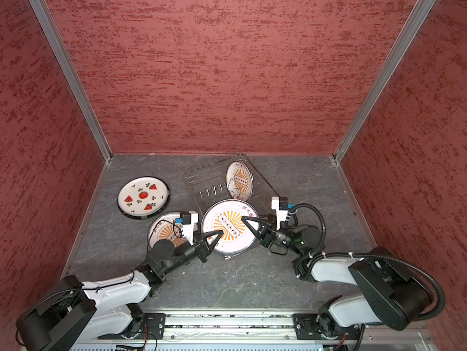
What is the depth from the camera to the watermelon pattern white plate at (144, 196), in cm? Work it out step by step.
Physical span ≈ 22.2 cm
Opposite edges: (118, 203), (169, 188)
Apparent span = √((169 - 118)² + (203 - 188)²) = 53 px
Focal length ≈ 240 px
Distance from the camera = focal length · physical span / apparent span = 240 · 22.2 / 53 = 100.5 cm
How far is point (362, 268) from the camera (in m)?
0.476
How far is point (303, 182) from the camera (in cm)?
115.0
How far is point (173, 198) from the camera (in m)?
1.078
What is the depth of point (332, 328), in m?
0.660
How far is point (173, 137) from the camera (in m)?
1.198
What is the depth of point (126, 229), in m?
0.976
